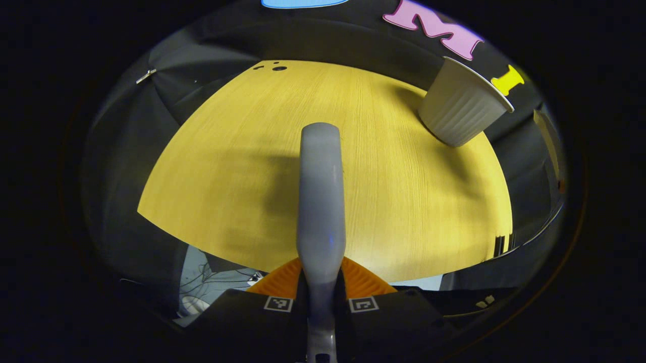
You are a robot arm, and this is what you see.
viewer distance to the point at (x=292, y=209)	8.7 in
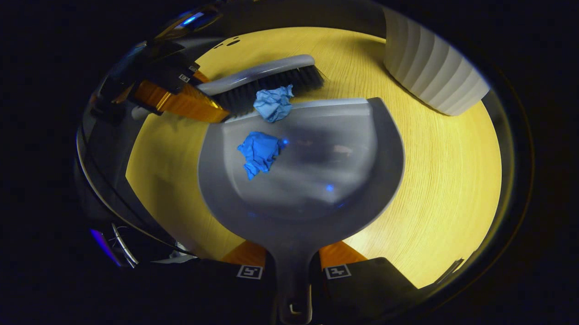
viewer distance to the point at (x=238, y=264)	2.5 in
